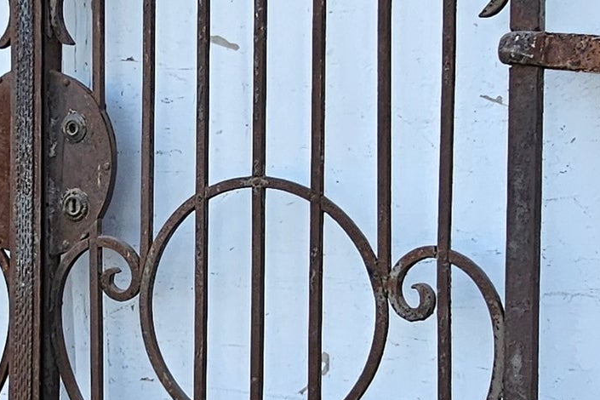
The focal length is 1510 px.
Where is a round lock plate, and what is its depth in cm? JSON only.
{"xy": [76, 162], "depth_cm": 203.2}
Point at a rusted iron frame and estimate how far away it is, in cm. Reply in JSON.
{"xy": [526, 169], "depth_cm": 171.8}
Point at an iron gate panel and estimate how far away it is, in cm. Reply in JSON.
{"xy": [300, 151], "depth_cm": 197.4}
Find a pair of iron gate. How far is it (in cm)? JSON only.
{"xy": [134, 156], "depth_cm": 210.0}
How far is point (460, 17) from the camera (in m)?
1.88
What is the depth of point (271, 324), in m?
2.01
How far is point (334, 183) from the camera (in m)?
1.96
